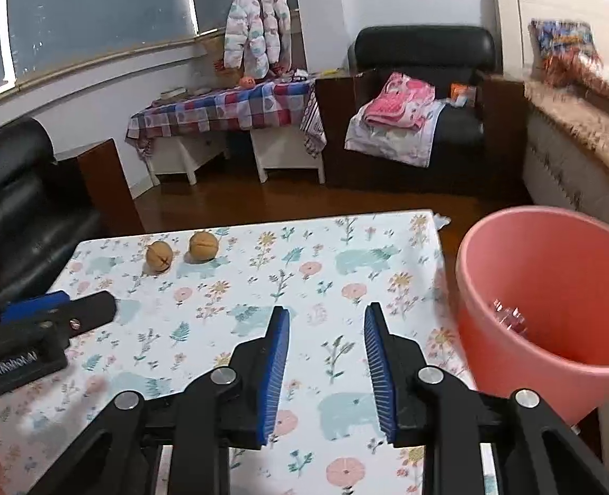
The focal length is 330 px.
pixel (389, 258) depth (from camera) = 33 cm.
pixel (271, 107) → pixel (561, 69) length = 145 cm.
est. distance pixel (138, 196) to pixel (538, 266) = 227 cm.
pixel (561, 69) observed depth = 100 cm.
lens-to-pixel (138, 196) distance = 204 cm.
